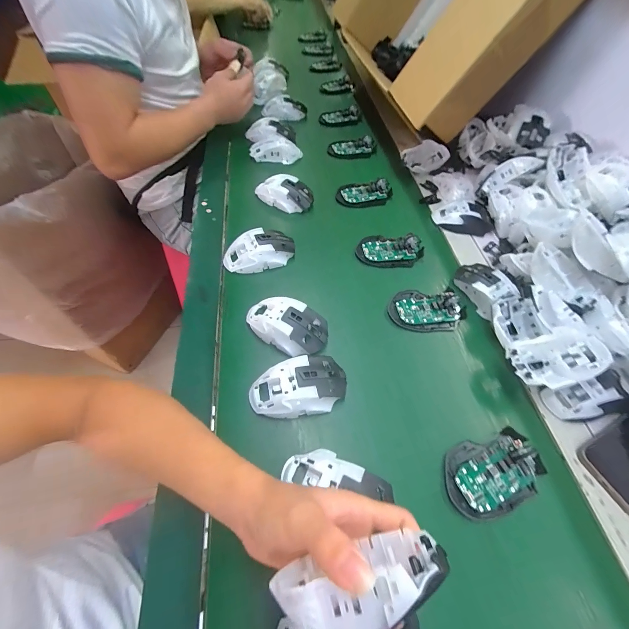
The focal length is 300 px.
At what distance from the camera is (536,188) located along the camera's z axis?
0.532m

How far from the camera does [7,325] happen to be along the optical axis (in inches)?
32.21

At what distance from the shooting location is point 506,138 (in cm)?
61.8

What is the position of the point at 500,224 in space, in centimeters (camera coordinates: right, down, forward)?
(34.2, -16.6, 56.0)

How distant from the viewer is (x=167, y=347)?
1.327 metres

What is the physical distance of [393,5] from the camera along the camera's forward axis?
0.834 metres

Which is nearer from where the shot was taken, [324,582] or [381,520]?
[324,582]

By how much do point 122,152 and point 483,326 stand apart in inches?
26.40

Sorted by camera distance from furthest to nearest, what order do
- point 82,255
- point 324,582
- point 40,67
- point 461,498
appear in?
point 40,67 > point 82,255 > point 461,498 > point 324,582

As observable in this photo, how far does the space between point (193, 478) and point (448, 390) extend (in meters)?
0.333

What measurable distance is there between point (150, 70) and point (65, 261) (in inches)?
18.45

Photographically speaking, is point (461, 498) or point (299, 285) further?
point (299, 285)

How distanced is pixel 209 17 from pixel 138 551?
1551 millimetres

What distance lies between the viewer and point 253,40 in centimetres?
127.2

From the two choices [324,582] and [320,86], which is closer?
[324,582]

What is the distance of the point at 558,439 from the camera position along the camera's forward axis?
0.367 m

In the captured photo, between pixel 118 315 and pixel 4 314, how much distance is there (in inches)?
10.46

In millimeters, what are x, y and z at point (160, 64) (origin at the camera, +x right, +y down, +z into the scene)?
(-277, -448, 546)

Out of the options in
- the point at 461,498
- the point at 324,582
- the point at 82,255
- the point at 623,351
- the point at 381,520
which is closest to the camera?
the point at 324,582

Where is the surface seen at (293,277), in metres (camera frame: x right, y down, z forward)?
(-0.034, -0.061, 0.505)

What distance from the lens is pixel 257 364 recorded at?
407mm

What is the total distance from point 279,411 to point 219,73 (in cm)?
69.8

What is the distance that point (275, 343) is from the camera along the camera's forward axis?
407mm
